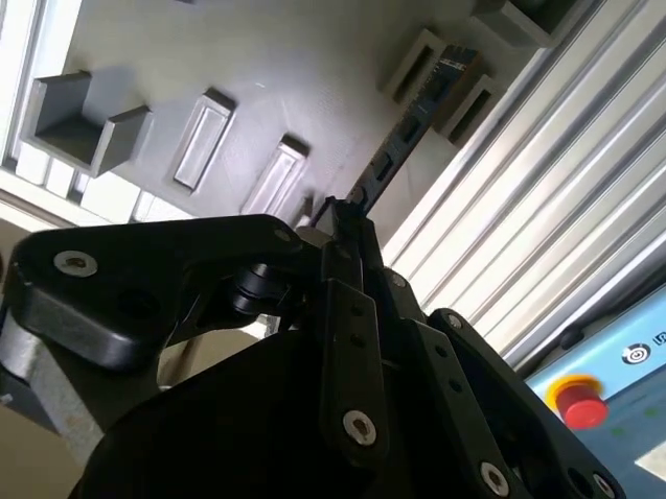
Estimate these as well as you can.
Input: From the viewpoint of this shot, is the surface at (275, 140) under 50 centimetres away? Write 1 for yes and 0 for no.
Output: 1
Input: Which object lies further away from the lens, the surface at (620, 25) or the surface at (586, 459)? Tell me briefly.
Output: The surface at (620, 25), it's more distant.
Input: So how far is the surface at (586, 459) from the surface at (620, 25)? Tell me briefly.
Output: Straight line: 22.7 centimetres.
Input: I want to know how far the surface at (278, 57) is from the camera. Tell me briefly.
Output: It's roughly 21.4 centimetres from the lens.
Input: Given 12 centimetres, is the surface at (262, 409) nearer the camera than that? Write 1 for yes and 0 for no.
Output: 1
